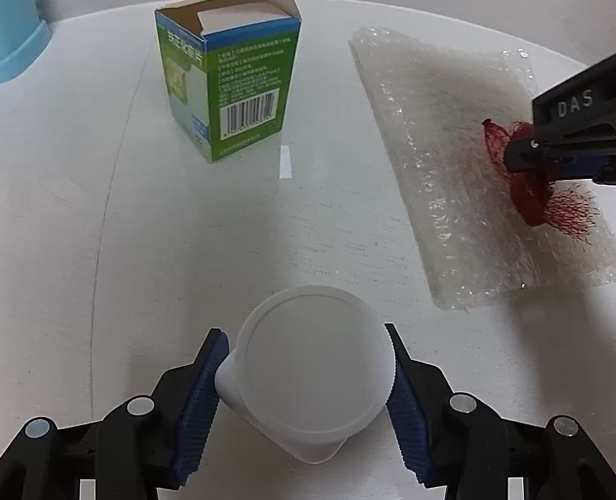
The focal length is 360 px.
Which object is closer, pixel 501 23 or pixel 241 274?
pixel 241 274

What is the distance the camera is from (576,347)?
0.164 metres

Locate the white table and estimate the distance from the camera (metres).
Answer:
[8, 247], 0.146 metres

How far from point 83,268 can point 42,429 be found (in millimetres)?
105

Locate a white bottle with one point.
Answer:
[306, 377]

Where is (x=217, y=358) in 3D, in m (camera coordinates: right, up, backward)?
(-0.027, -0.033, -0.105)

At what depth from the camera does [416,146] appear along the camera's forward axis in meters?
0.209

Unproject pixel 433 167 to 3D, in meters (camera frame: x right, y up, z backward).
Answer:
(0.075, 0.048, -0.203)

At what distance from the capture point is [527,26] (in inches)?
12.71

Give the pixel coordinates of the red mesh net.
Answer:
(531, 200)

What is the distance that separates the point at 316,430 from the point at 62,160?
0.201 metres

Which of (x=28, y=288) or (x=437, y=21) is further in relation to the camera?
(x=437, y=21)

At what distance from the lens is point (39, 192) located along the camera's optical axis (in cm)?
16.3

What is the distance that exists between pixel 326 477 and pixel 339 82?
0.759ft

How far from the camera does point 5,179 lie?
0.537 feet

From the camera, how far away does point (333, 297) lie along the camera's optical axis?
0.085m

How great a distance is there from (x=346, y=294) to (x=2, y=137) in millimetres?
256

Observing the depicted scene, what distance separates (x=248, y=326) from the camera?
80mm

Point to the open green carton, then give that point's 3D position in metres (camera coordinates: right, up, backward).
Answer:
(232,82), at (-0.033, 0.074, -0.146)

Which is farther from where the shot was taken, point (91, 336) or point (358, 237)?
point (358, 237)

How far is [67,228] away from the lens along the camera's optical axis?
0.513 feet
